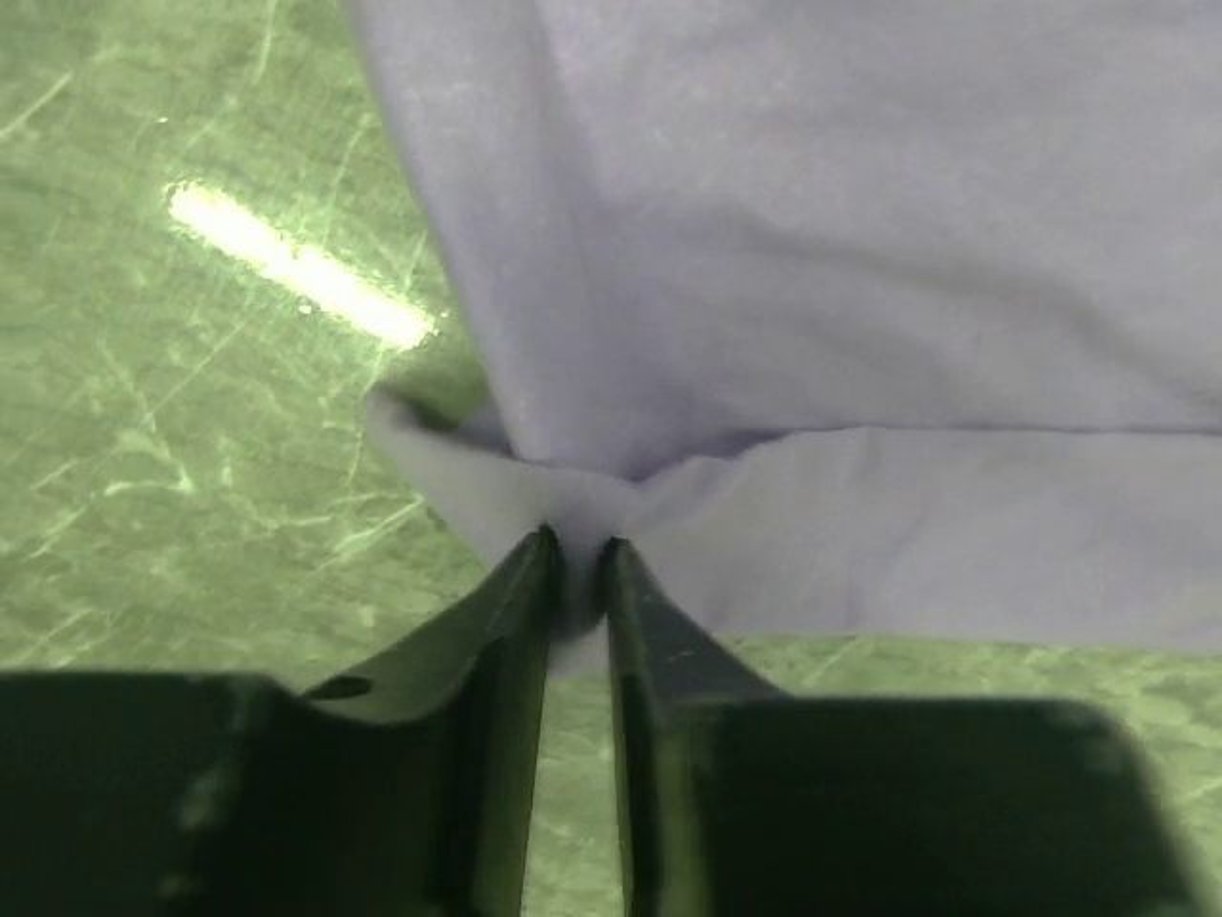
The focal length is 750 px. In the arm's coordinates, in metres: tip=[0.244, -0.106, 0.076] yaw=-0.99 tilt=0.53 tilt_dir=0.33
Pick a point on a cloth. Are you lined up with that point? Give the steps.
Cloth: pixel (837, 287)
Going straight down, the gripper lands at: (560, 461)
Gap right in the picture: about 0.075 m
Gap up in the picture: about 0.043 m
Picture right, in the arm's axes = (cos(yaw), sin(yaw)) = (cos(-0.99), sin(-0.99)) = (0.549, -0.836)
Picture up, in the arm's axes = (-sin(yaw), cos(yaw)) = (0.836, 0.549)
Move = gap right * picture right + gap up * picture up = 0.075 * (0.549, -0.836) + 0.043 * (0.836, 0.549) = (0.077, -0.039) m
Goal = tip + move = (0.244, -0.106) + (0.077, -0.039) = (0.321, -0.145) m
Length of the move = sqrt(0.077^2 + (-0.039)^2) = 0.086 m
Lined up (within 0.02 m)? 0.086 >= 0.02, so no
